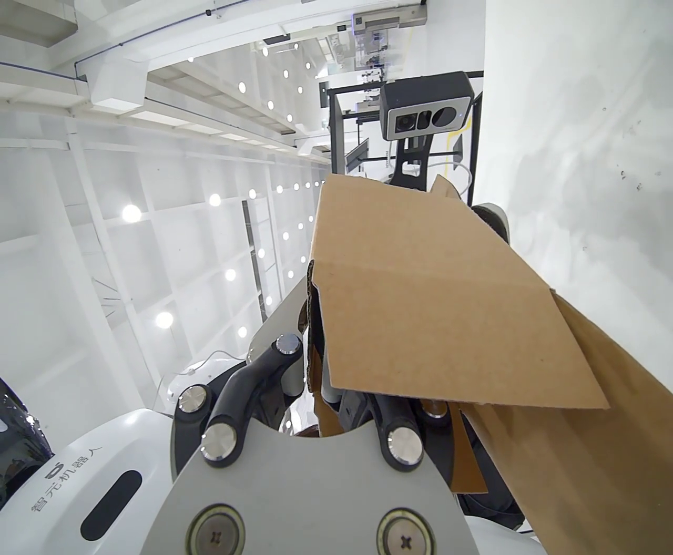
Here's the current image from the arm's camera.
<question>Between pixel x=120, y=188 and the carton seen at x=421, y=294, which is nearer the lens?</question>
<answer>The carton seen at x=421, y=294.</answer>
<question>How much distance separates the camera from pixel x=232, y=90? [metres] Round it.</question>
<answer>Approximately 4.1 metres.</answer>
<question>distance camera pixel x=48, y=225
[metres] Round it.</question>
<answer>Approximately 2.5 metres.</answer>
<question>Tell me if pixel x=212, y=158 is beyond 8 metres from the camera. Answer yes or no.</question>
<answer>No.</answer>
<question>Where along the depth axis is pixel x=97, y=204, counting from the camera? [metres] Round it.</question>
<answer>Approximately 2.9 metres.</answer>
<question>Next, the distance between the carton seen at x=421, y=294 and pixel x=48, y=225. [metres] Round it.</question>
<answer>Approximately 3.8 metres.</answer>
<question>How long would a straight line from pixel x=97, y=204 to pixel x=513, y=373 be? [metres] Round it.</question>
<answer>Approximately 4.0 metres.</answer>
